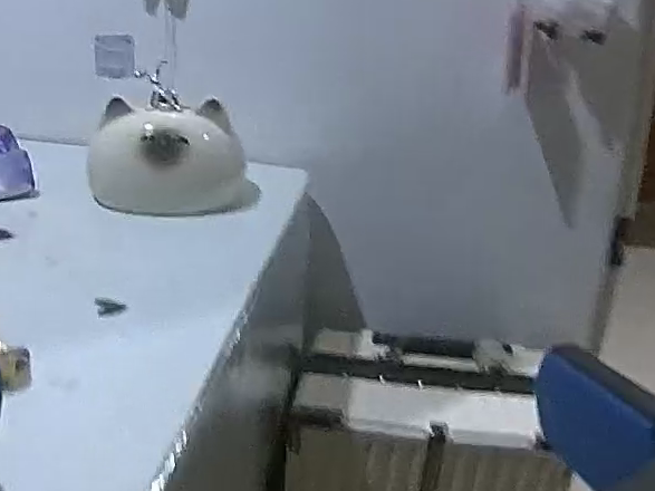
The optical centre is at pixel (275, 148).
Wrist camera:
Please state where the cat-shaped ornament is relative to the camera as three numbers (x, y, z) in cm, using axes x right, y down, z forward.
(-13.0, 1.3, 88.8)
